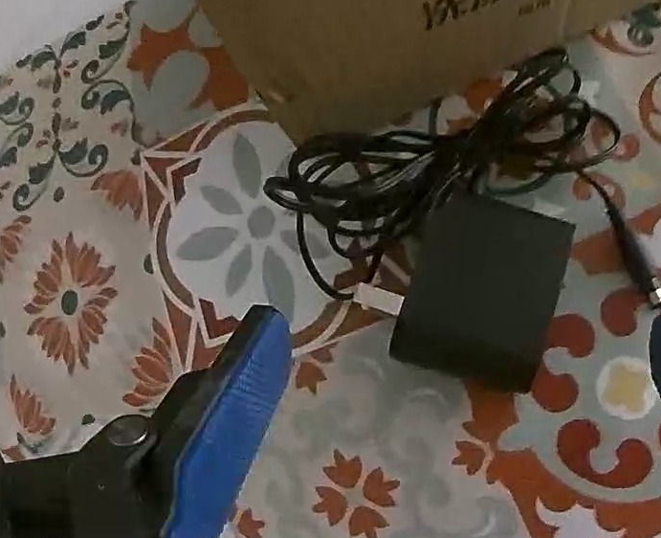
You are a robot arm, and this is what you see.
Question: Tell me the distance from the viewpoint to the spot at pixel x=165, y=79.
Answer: 244 millimetres

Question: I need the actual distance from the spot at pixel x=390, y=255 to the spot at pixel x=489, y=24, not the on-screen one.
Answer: 82 millimetres

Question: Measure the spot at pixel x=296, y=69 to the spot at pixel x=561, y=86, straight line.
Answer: 101 millimetres

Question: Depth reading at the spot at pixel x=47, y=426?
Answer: 220 millimetres

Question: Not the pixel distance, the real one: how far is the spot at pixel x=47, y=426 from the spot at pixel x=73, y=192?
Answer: 100 millimetres

